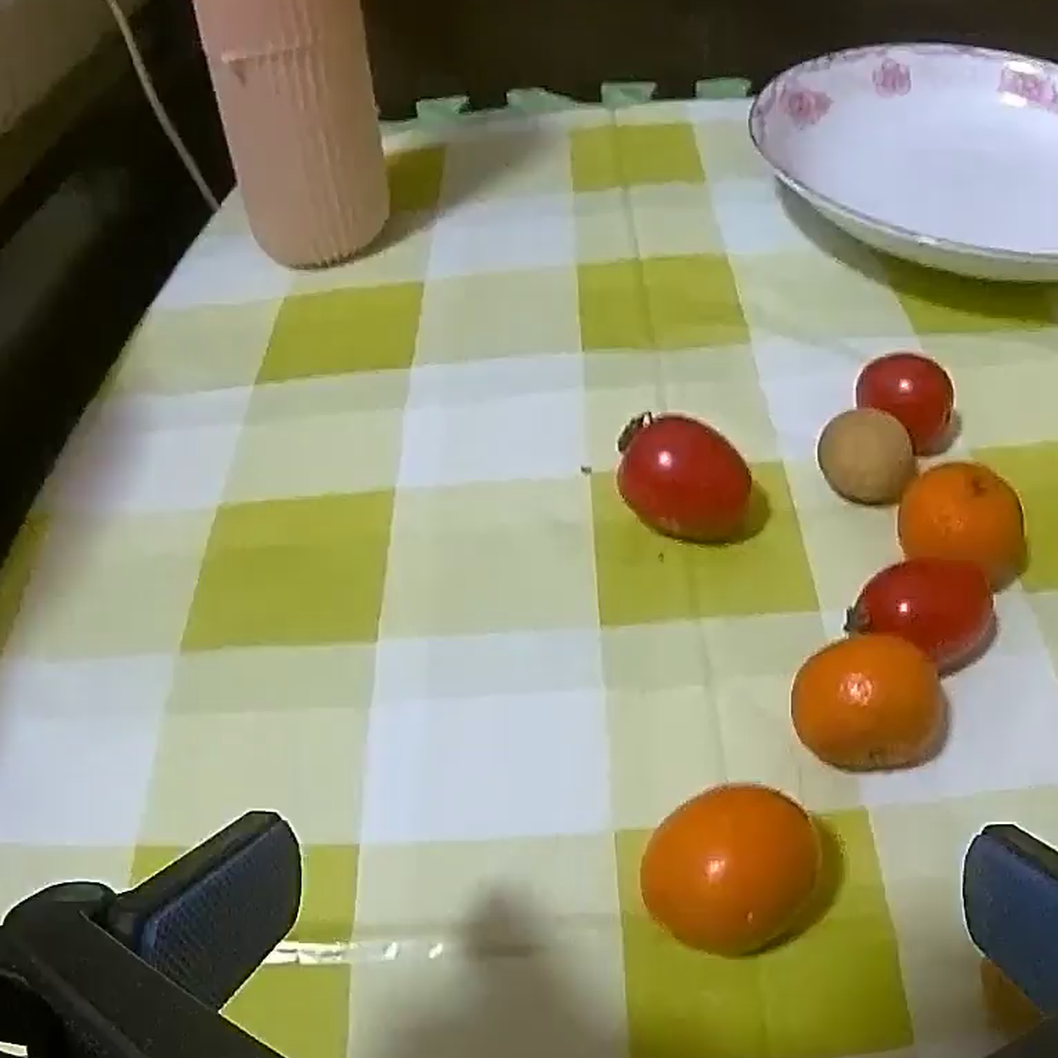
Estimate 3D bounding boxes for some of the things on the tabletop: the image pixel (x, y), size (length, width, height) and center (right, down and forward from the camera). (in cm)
red tomato: [678, 475], [3.4, 2.2, 2.6], [4.0, -1.1, 26.6] cm

